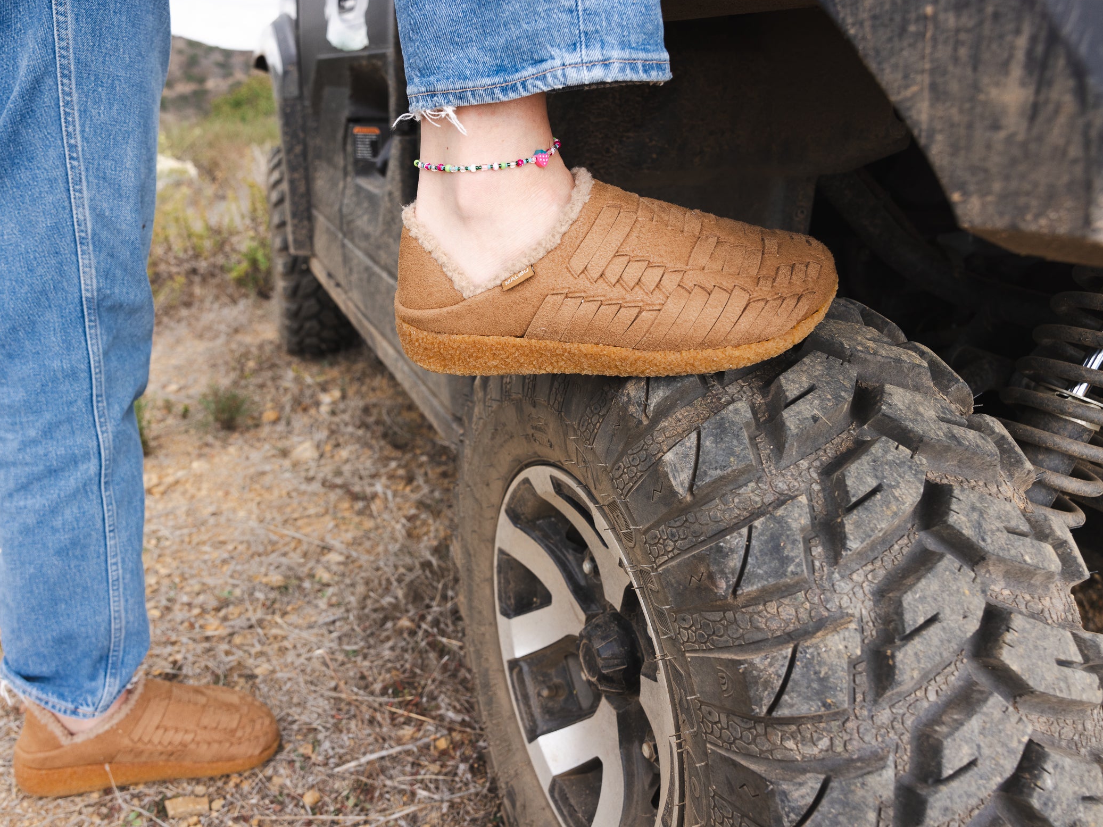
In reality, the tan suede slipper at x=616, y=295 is 0.118 meters wide.
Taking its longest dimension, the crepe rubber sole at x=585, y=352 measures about 0.269 meters.
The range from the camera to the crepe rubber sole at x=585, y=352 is 0.571 meters.
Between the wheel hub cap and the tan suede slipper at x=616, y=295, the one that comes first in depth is the tan suede slipper.
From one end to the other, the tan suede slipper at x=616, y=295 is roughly 0.276 meters.
